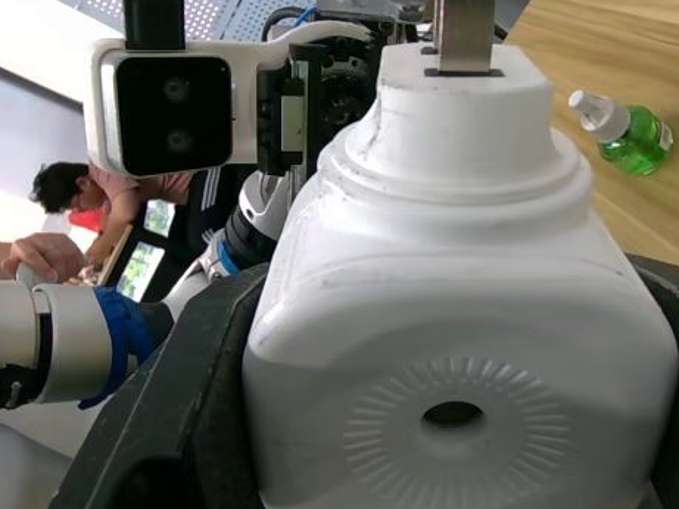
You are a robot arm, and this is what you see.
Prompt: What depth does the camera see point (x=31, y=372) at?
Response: approx. 32.3 cm

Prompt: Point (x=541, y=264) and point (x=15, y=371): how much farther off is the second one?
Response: approx. 25.4 cm

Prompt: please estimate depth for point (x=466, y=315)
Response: approx. 6.5 cm

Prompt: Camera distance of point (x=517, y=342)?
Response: approx. 6.7 cm

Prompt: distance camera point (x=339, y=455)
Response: approx. 7.8 cm

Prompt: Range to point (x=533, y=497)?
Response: approx. 8.1 cm

